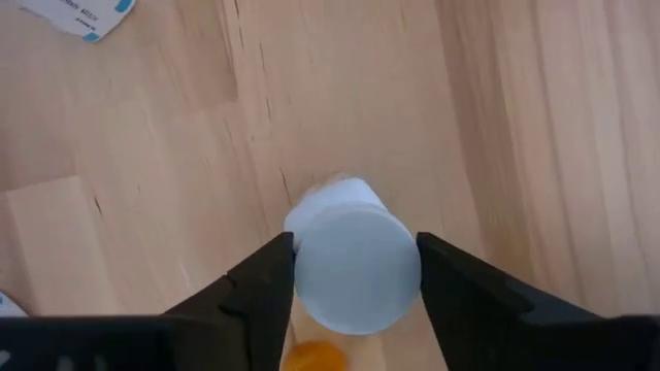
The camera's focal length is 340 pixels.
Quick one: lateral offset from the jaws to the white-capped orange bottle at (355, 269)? From here, 0.2 cm left.
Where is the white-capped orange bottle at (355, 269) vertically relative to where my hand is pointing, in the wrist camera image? About 0.2 cm down.
